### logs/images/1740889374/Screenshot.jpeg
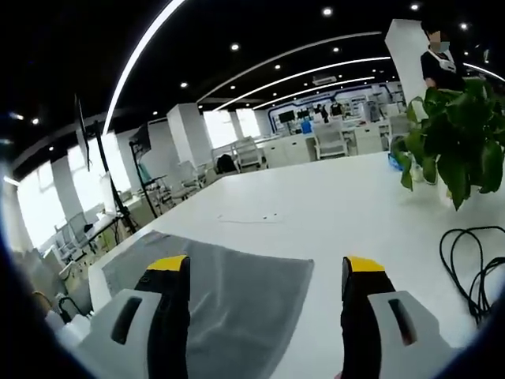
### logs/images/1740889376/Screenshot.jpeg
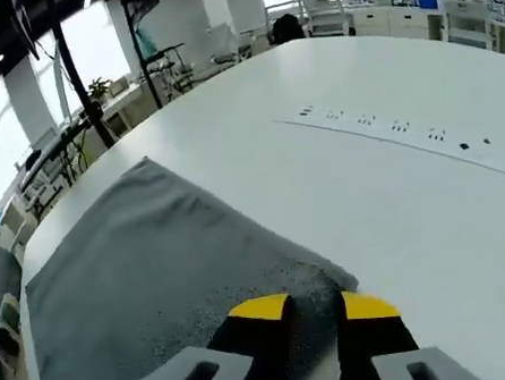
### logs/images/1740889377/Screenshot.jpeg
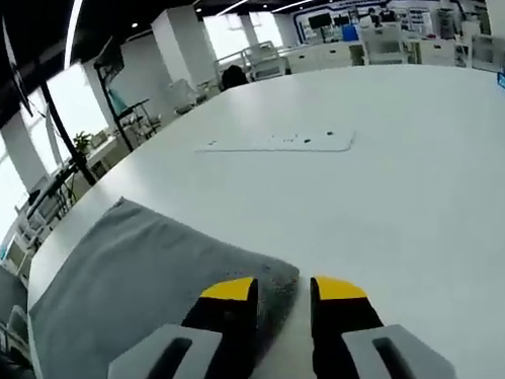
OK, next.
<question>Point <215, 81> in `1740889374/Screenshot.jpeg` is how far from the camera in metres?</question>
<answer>about 3.74 m</answer>
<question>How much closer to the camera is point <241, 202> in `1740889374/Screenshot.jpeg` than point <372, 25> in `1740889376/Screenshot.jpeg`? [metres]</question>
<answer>1.10 m</answer>
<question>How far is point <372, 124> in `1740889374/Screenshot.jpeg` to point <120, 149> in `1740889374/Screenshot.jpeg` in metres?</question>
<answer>about 5.81 m</answer>
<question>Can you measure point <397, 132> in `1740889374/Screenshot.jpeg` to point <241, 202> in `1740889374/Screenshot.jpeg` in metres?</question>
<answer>about 2.47 m</answer>
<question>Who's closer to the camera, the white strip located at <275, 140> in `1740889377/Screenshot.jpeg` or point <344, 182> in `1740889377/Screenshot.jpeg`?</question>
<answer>point <344, 182> in `1740889377/Screenshot.jpeg`</answer>
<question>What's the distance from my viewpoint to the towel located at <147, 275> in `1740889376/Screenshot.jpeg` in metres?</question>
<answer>about 0.19 m</answer>
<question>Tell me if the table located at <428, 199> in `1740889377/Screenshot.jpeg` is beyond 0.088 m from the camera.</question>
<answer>yes</answer>
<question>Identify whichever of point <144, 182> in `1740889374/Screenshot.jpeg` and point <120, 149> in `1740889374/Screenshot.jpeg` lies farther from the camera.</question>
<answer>point <120, 149> in `1740889374/Screenshot.jpeg`</answer>
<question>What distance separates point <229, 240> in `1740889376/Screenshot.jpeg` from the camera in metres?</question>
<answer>about 0.19 m</answer>
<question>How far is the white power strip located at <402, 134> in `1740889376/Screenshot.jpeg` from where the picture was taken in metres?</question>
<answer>about 0.21 m</answer>
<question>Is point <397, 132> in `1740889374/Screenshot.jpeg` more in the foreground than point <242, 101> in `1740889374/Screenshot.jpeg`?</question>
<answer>yes</answer>
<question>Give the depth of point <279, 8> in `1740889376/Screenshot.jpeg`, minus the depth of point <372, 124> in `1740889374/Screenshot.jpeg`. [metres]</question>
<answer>0.39 m</answer>
